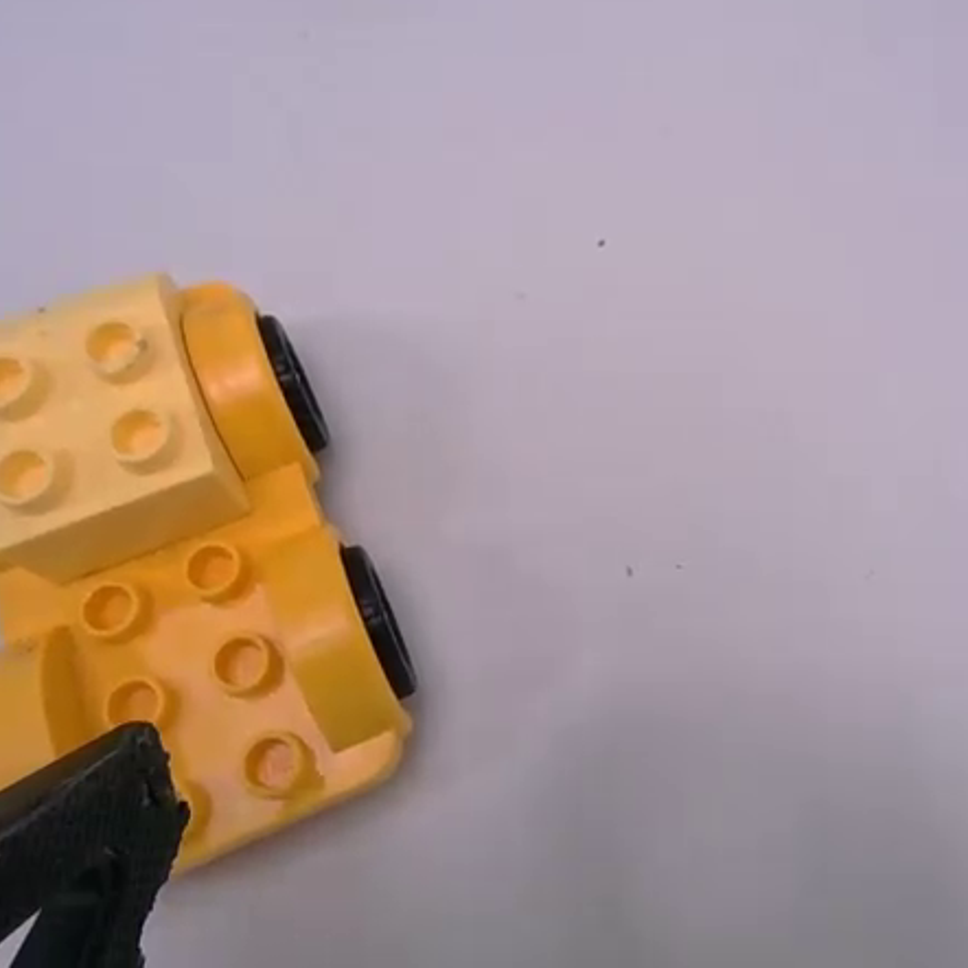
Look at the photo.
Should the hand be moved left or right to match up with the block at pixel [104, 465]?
Left.
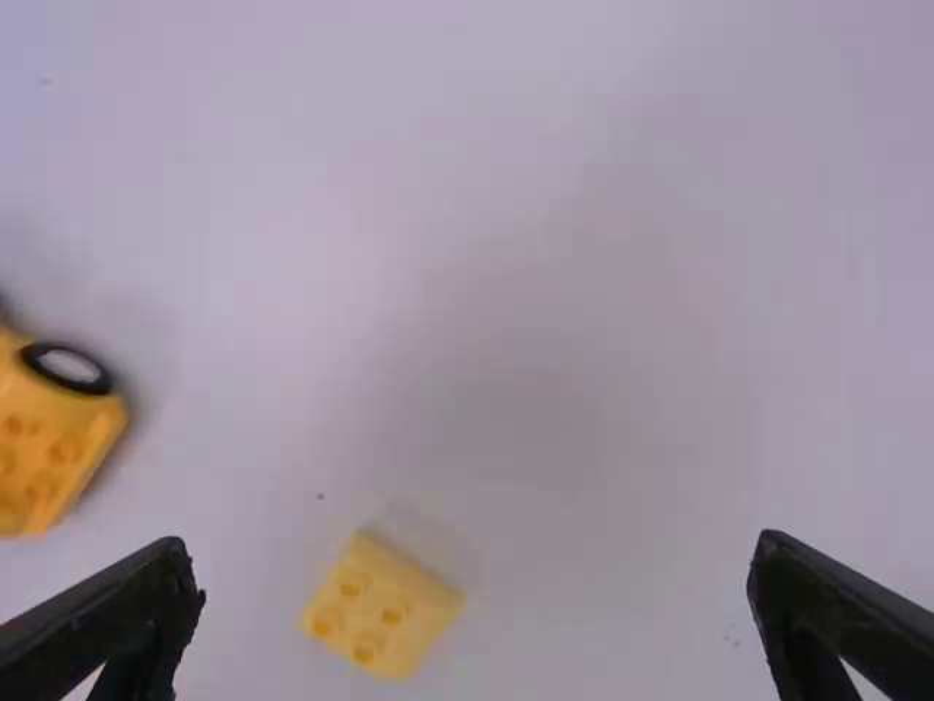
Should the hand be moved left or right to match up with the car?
Left.
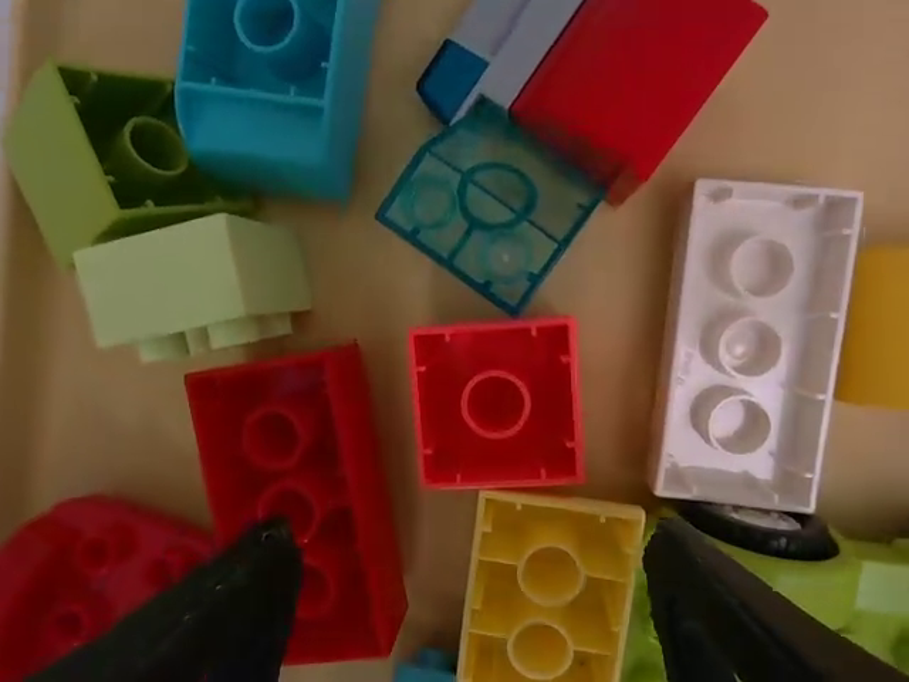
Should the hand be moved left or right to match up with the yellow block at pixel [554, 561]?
Right.
